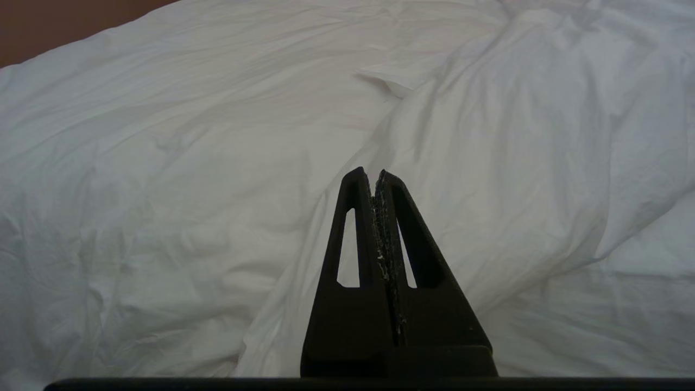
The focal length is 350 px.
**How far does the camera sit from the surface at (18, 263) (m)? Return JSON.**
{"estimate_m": 0.443}

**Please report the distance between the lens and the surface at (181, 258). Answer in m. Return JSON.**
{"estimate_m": 0.395}

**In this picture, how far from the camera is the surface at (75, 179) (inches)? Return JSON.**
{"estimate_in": 17.5}

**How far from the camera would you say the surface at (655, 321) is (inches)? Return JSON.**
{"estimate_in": 15.9}

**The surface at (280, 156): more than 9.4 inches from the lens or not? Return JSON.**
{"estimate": true}

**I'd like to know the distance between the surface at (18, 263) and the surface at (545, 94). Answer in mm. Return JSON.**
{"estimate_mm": 666}

